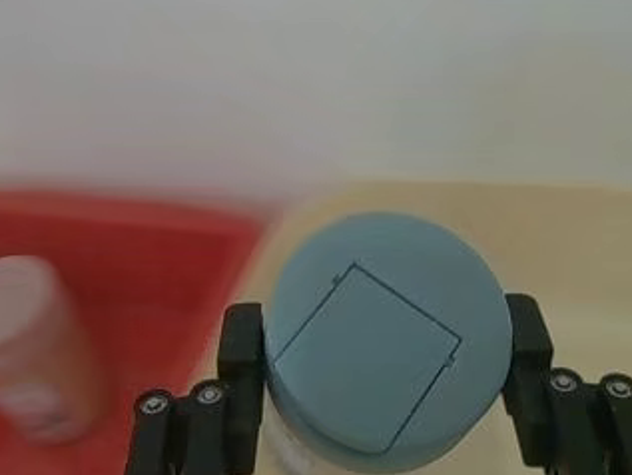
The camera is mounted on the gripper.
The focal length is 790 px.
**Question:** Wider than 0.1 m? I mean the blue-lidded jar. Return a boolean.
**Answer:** false

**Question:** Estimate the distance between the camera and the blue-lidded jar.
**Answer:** 0.152 m

